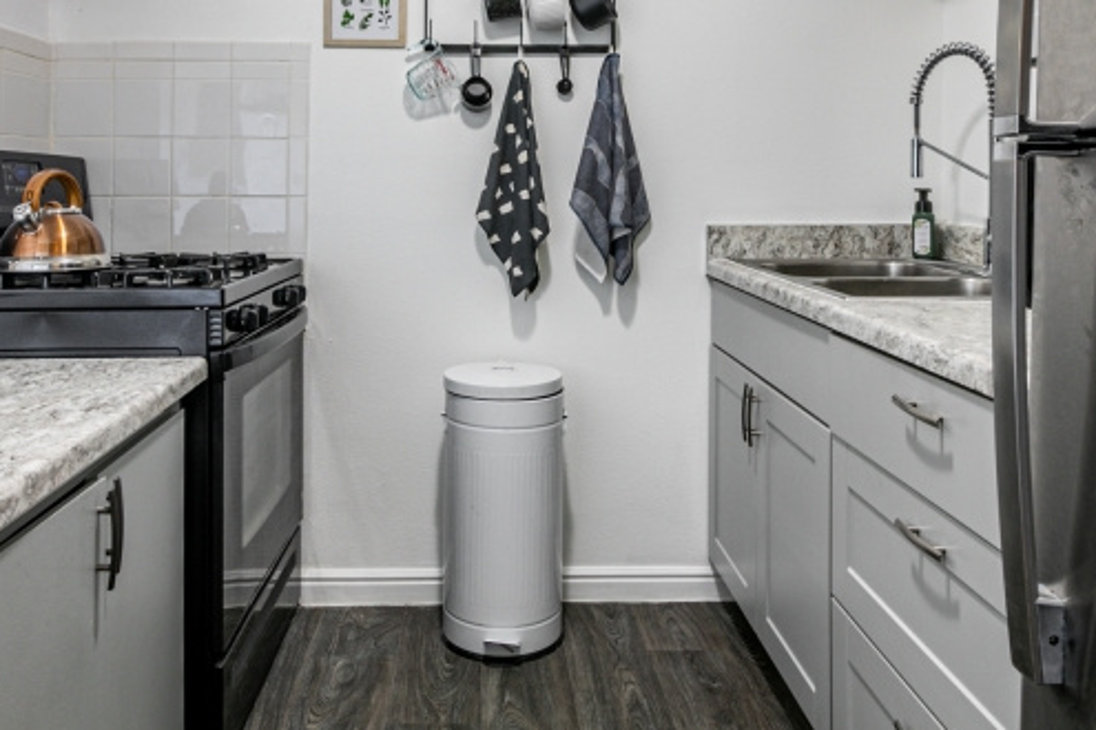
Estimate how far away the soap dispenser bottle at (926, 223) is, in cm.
250.6
